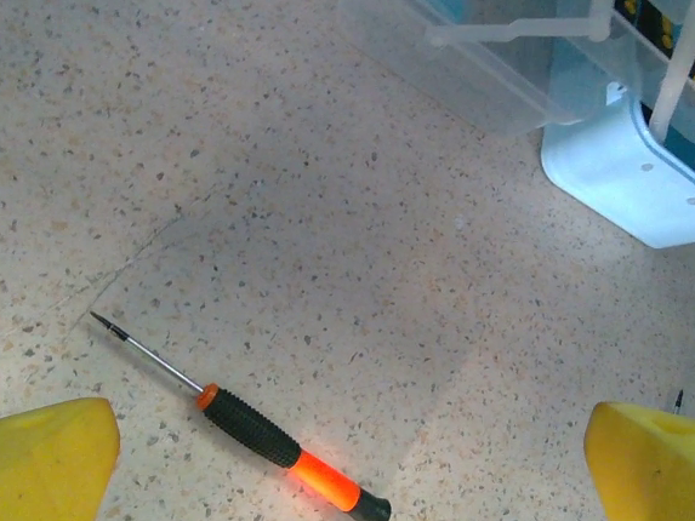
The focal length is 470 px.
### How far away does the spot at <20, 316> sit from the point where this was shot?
Around 0.164 m.

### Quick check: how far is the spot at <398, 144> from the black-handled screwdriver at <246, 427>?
0.167 m

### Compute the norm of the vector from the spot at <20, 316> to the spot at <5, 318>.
The distance is about 0.004 m.

